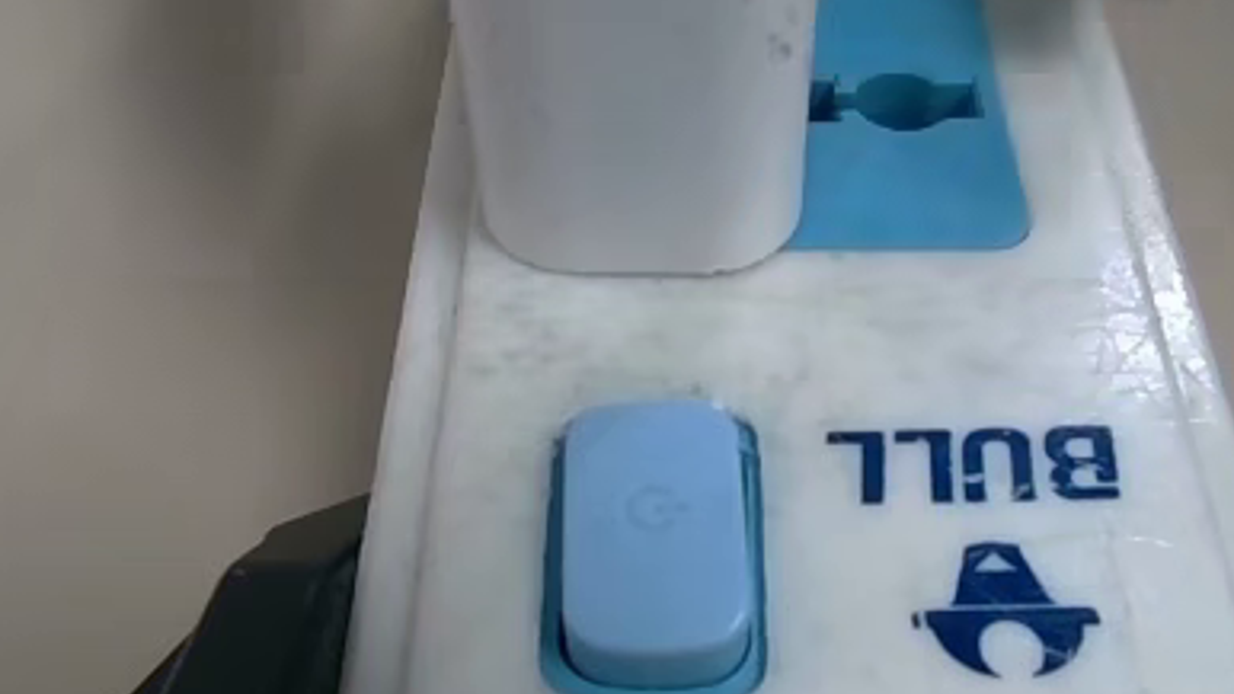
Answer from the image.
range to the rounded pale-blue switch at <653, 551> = 7.2 cm
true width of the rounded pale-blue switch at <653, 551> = 1.1 cm
